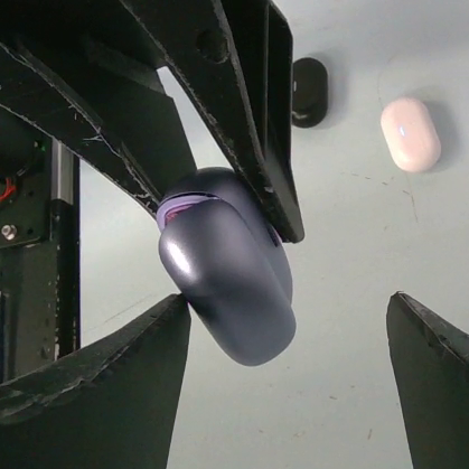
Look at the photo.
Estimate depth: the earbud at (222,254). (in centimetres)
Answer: 13.0 cm
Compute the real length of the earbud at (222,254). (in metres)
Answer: 0.060 m
